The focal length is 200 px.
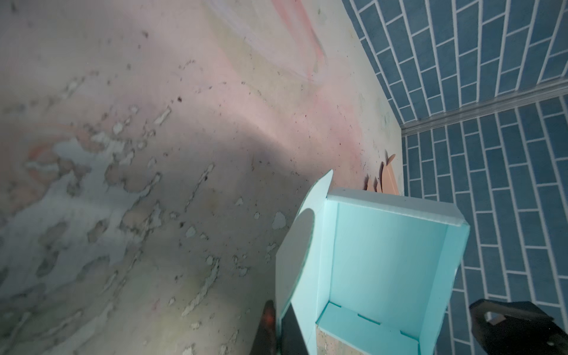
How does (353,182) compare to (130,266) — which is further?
(353,182)

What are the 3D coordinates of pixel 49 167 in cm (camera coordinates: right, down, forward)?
(-11.1, -1.3, 9.7)

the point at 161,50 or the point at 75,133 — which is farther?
the point at 161,50

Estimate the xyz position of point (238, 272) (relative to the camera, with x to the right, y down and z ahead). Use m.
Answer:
(-0.032, 0.062, 0.170)

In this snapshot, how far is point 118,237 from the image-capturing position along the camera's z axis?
11.4 cm

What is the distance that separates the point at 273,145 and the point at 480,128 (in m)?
0.833

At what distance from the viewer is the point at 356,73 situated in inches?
17.53

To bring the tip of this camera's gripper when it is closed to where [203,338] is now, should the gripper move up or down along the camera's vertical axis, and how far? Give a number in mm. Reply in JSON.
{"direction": "down", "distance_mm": 46}

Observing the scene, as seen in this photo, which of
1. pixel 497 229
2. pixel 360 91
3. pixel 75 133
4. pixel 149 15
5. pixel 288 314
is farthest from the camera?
pixel 497 229

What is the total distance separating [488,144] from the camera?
25.20 inches

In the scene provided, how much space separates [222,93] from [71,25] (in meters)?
0.092

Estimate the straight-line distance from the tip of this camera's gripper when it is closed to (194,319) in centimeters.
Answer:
8.0

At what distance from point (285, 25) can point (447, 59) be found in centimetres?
55.3

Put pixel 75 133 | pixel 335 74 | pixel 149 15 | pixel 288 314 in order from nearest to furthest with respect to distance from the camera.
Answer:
pixel 288 314 → pixel 75 133 → pixel 149 15 → pixel 335 74

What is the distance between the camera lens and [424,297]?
0.199 metres

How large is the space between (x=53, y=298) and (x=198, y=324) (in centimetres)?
8.1

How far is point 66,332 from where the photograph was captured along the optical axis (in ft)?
0.315

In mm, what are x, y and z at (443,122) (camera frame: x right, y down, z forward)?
(614, -246, 729)

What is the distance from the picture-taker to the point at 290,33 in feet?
0.869

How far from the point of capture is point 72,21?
10.9 centimetres

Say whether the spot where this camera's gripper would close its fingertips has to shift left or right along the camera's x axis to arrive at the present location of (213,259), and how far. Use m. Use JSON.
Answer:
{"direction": "left", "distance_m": 0.048}

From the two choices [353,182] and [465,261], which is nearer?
[353,182]

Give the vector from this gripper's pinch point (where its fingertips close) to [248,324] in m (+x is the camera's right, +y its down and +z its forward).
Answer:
(-0.023, 0.055, 0.079)

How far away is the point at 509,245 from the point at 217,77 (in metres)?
0.828

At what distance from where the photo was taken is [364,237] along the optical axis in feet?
0.702

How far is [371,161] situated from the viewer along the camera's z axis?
465mm

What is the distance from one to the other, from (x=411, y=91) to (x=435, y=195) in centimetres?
34.0
